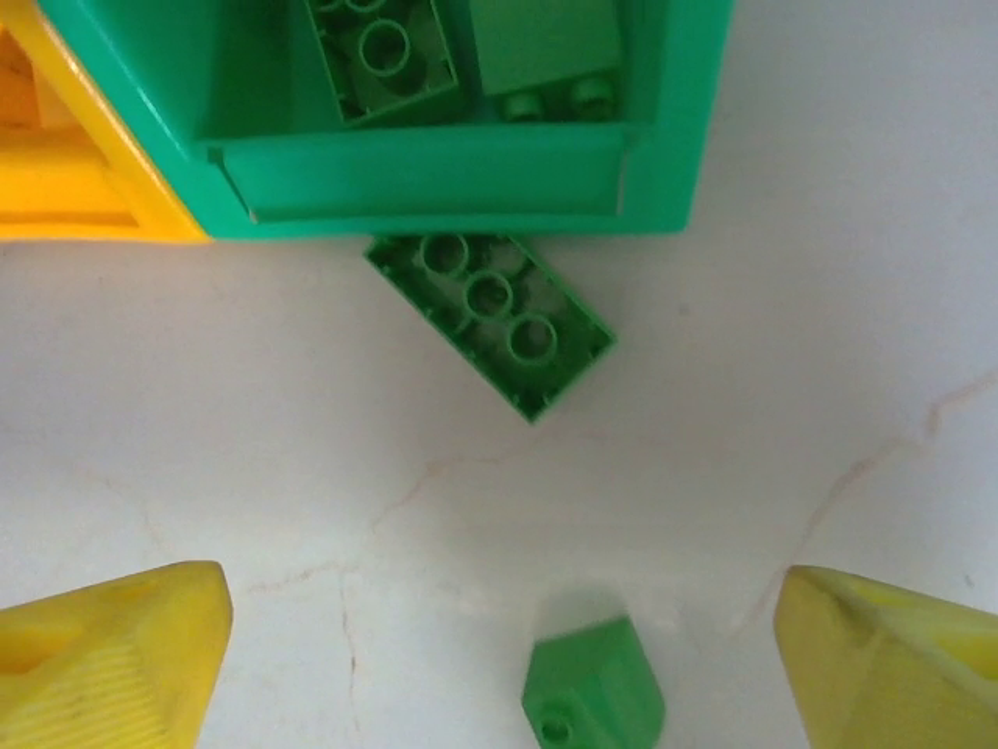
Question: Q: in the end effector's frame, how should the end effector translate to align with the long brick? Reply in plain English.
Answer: 0.4 centimeters to the left and 1.1 centimeters up to line up with the long brick.

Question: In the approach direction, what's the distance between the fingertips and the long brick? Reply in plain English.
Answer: The long brick: 8.3 centimeters.

